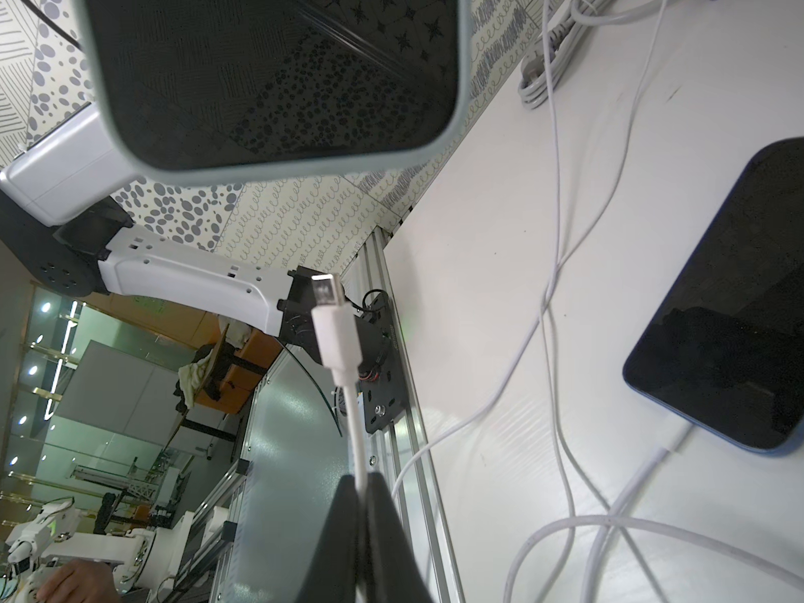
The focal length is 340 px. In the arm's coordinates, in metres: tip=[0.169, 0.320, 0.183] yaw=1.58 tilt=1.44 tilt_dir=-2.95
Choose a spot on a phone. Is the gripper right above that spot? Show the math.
Phone: at (737, 357)
Going straight down, the gripper lands at: (656, 601)
Error right in the image ≈ 0.089 m
Error up in the image ≈ 0.072 m
Image right, in the arm's axes = (cos(yaw), sin(yaw)) = (cos(1.58), sin(1.58)) = (-0.009, 1.000)
Image up, in the arm's axes = (-sin(yaw), cos(yaw)) = (-1.000, -0.009)
Move = error right × image right + error up × image up = 0.089 × (-0.009, 1.000) + 0.072 × (-1.000, -0.009) = (-0.073, 0.088) m
New position = tip + move = (0.169, 0.320) + (-0.073, 0.088) = (0.096, 0.408) m
Length of the move = √((-0.073)² + 0.088²) = 0.114 m
Lined up (within 0.02 m)? 0.114 ≥ 0.02, so no
